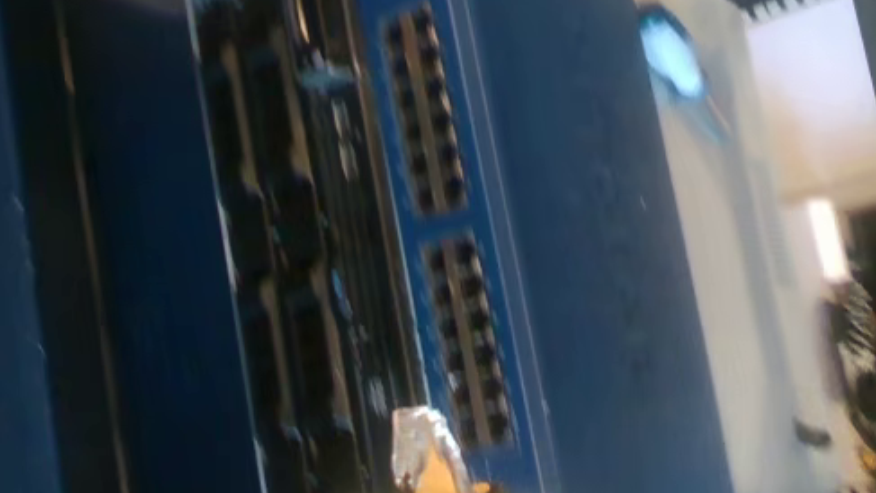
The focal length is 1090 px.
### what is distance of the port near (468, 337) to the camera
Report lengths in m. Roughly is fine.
0.44 metres

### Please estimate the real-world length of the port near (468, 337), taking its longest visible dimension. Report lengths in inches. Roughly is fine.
3 inches

